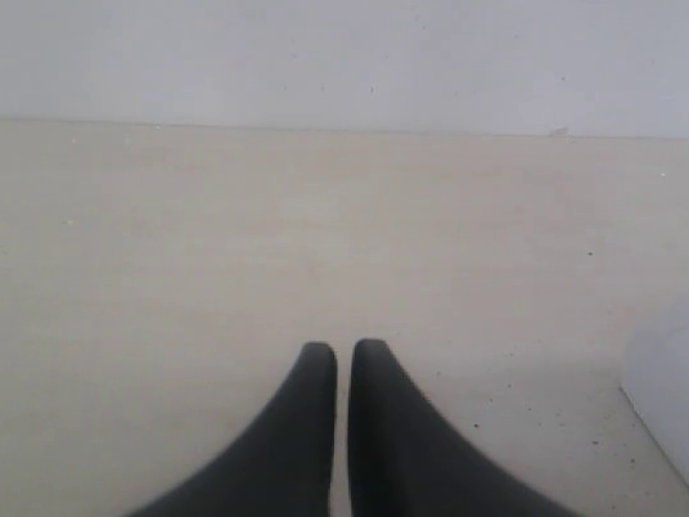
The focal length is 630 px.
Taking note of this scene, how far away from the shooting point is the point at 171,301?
1.479 ft

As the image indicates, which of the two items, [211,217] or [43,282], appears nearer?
[43,282]

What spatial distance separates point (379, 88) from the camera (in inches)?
27.48

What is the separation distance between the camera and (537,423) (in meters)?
0.378

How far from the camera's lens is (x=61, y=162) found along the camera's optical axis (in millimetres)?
612

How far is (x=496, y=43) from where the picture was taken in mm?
681

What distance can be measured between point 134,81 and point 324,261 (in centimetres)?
32.8

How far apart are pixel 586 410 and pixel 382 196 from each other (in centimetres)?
28.2

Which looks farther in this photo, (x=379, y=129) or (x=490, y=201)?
(x=379, y=129)

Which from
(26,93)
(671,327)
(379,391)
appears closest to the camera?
(379,391)

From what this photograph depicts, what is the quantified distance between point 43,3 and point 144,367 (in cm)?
42.2

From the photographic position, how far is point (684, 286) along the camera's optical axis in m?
0.505

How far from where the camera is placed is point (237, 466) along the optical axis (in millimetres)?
73

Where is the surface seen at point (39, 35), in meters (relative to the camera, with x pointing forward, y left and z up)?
(0.637, 0.305, 0.223)

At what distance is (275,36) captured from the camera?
25.77 inches

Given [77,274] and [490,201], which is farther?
[490,201]

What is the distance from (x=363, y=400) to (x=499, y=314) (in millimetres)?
382

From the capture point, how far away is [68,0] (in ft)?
2.033

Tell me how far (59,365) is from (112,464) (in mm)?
88

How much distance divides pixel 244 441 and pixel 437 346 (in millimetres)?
358

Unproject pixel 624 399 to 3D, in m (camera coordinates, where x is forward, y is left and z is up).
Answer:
(0.399, -0.174, -0.088)

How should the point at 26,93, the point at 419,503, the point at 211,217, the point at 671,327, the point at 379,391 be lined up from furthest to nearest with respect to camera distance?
1. the point at 26,93
2. the point at 211,217
3. the point at 671,327
4. the point at 379,391
5. the point at 419,503

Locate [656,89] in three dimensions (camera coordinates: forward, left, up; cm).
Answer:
(72.7, -35.7, 19.4)
